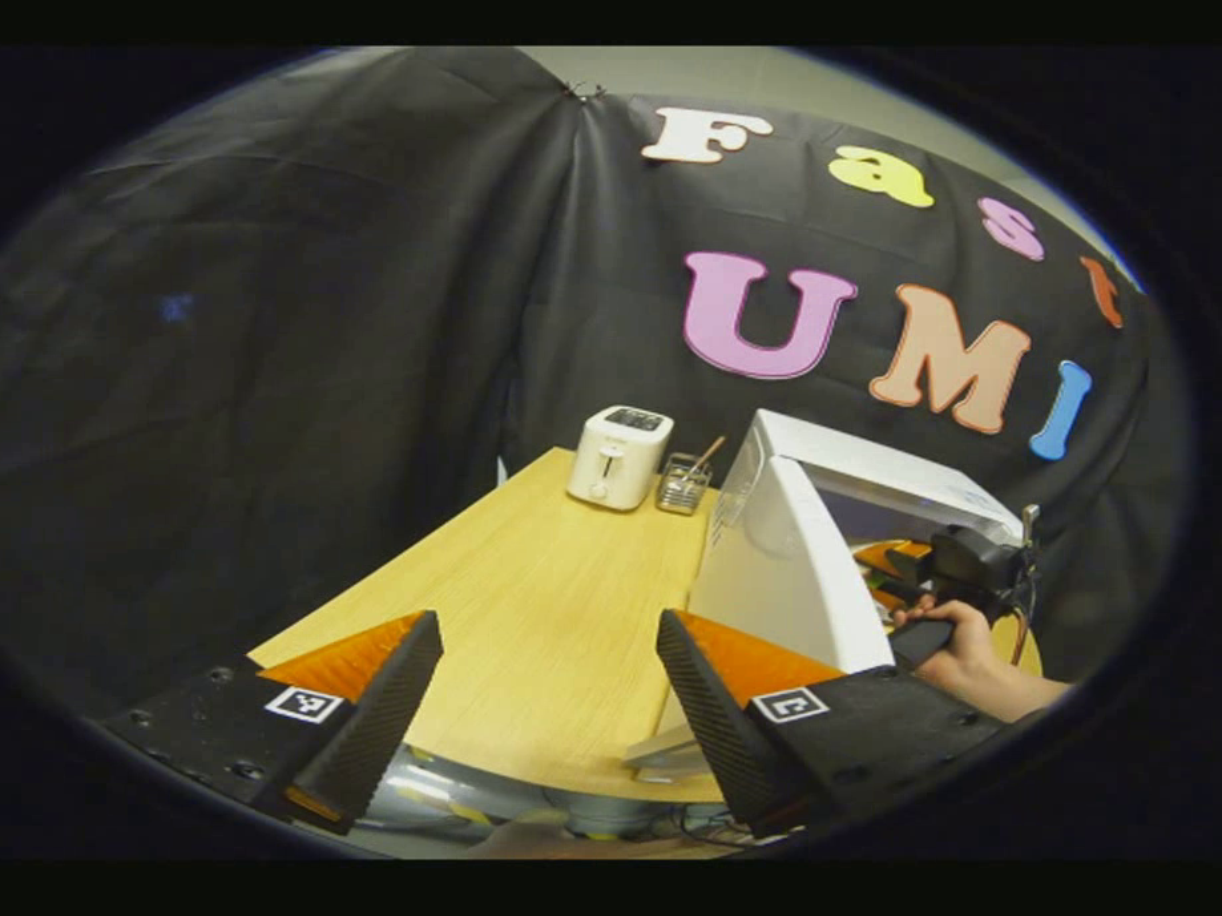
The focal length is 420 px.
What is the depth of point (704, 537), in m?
0.663
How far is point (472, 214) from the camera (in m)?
0.584
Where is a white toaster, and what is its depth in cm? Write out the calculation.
Pixel: (626, 435)
Edge pixels: (579, 443), (657, 469)
Size in the image = sqrt((657 - 579)**2 + (469 - 443)**2) = 82 px
Real size ~ 13.0 cm
Distance = focal length * real size / size in the image = 420 * 13.0 / 82 = 66.6 cm
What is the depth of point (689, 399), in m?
0.792
